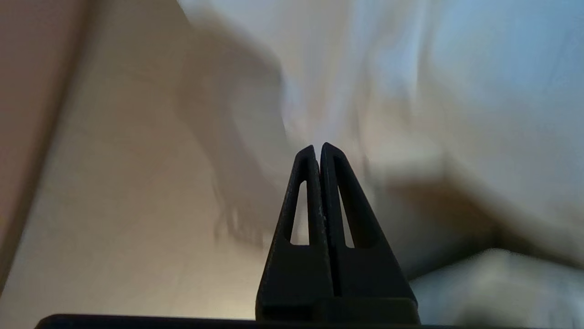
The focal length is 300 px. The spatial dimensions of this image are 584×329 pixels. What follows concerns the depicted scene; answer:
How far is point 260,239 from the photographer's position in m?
0.78

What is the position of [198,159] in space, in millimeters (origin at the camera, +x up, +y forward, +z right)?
(25, 807, -255)

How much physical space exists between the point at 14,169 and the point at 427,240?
1.18 meters

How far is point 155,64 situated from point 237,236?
51.2 centimetres

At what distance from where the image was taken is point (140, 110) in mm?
832

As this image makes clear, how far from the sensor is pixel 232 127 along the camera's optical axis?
778 mm

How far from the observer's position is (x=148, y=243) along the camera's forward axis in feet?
2.78

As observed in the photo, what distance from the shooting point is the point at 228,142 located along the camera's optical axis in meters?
0.78

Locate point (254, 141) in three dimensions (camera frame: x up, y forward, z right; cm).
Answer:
(6.9, 76.8, -9.8)

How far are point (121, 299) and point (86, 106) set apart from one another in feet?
1.91

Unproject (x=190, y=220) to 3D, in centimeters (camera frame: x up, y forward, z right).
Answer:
(-14.5, 82.0, -28.1)

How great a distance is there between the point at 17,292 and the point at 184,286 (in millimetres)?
597

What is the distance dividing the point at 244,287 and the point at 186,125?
0.46 metres

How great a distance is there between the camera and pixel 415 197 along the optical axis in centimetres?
68.5

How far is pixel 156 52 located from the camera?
0.79m

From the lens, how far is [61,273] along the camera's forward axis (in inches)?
35.88

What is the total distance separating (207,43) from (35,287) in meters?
0.93

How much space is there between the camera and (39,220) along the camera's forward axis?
92.4 centimetres
